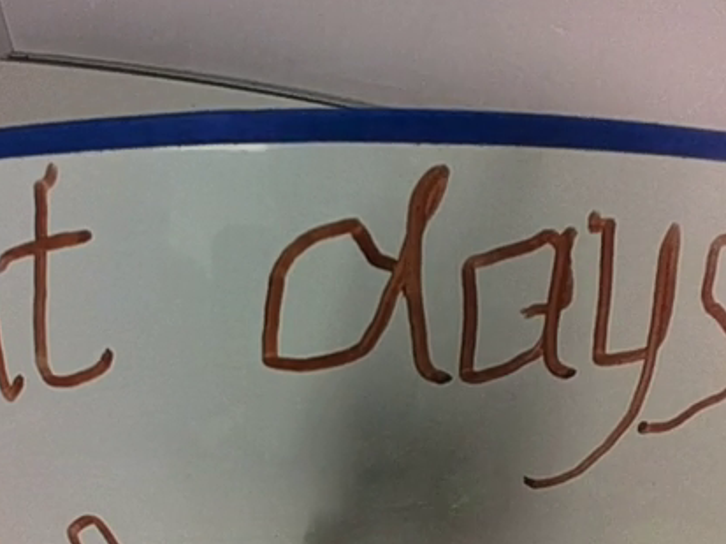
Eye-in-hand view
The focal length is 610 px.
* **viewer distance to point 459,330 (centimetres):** 10.8
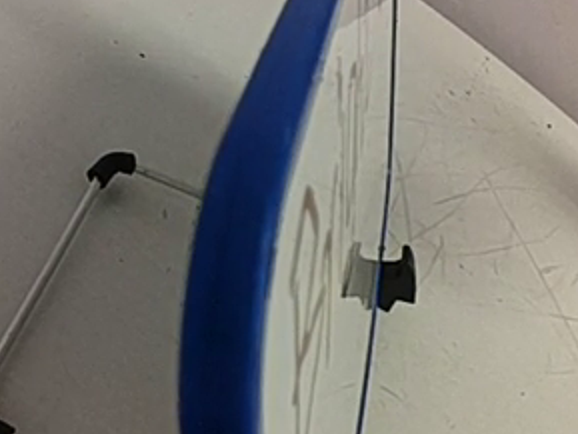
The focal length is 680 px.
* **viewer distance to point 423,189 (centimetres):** 45.9
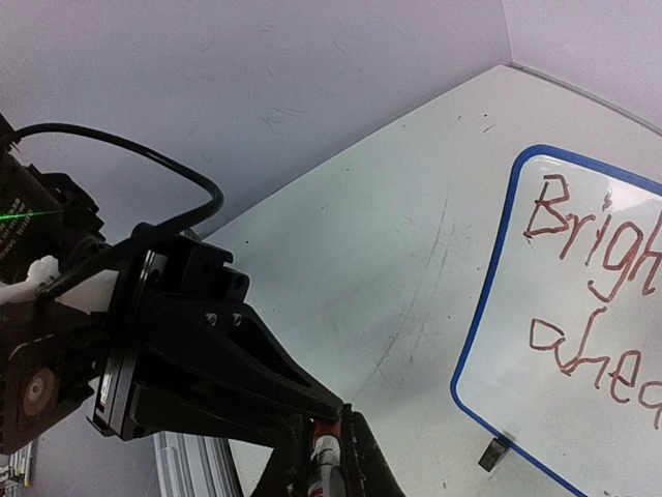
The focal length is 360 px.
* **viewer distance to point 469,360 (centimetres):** 23.9
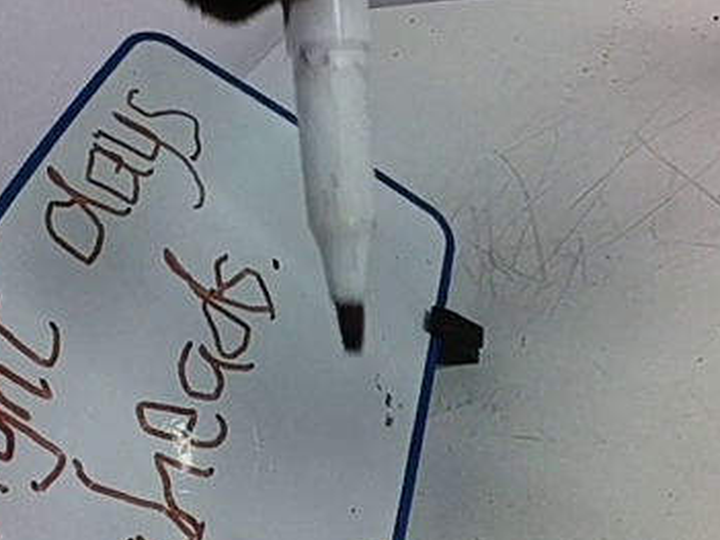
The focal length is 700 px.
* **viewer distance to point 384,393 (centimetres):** 31.5
